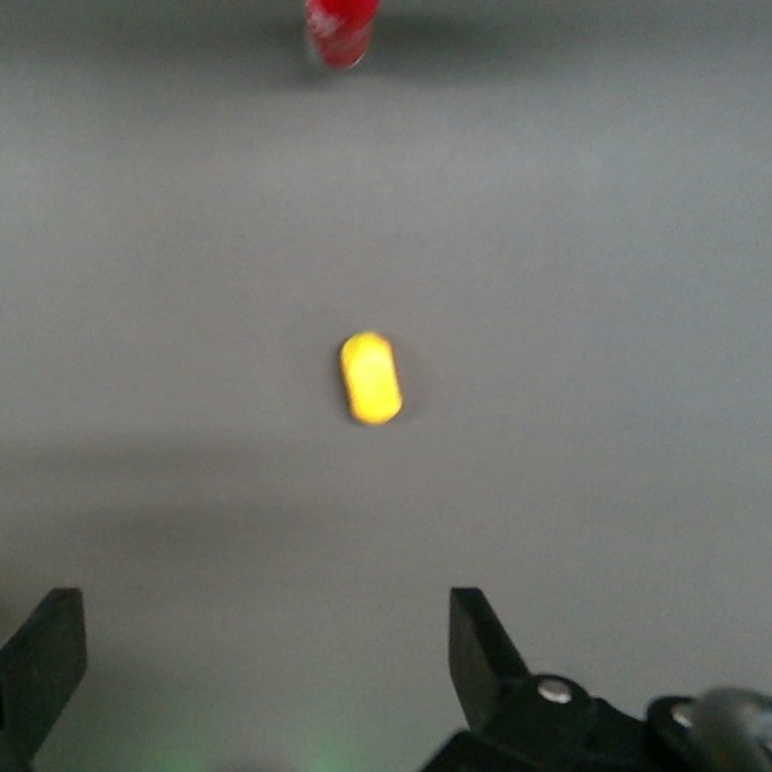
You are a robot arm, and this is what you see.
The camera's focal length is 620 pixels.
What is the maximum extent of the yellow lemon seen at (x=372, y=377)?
Roughly 3.3 inches.
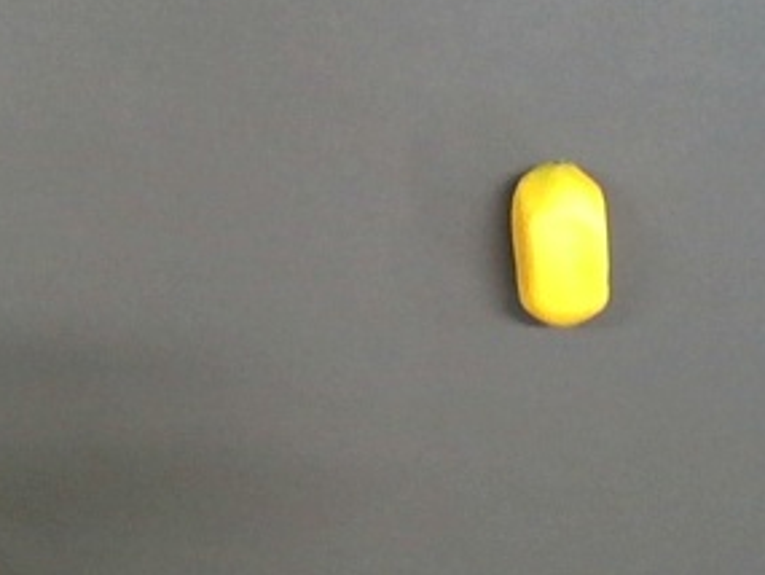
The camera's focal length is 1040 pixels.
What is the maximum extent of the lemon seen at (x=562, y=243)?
Roughly 3.2 inches.
